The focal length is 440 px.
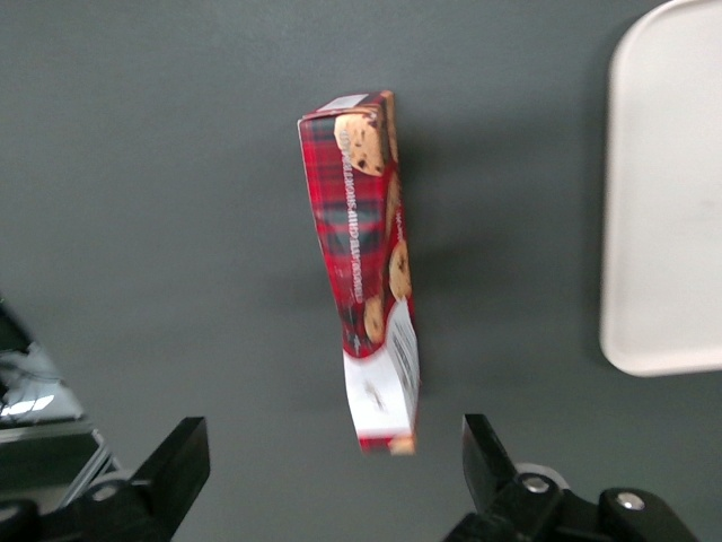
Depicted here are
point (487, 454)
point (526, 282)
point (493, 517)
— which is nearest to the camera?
point (493, 517)

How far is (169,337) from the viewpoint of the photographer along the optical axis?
1.335 feet

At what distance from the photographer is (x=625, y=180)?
315 millimetres

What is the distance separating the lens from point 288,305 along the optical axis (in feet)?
1.251

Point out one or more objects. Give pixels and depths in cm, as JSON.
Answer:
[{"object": "box", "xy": [368, 260], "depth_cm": 25.7}]

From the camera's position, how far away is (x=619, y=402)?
1.323 feet

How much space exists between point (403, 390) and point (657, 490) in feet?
1.110

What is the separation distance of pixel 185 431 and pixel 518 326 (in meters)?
0.307

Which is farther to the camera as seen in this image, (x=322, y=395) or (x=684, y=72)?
(x=322, y=395)

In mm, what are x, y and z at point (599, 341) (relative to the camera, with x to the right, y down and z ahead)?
(203, 56, 375)

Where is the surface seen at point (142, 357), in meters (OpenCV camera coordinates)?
(-0.213, 0.077, 0.419)

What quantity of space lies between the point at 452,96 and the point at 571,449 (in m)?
0.352

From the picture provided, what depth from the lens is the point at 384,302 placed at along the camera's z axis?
28.2cm

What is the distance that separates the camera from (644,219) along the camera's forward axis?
0.327m

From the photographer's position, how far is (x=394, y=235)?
30.1 centimetres

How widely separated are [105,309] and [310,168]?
276mm

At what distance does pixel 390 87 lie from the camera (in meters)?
0.298

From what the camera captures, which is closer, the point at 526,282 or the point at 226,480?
the point at 526,282
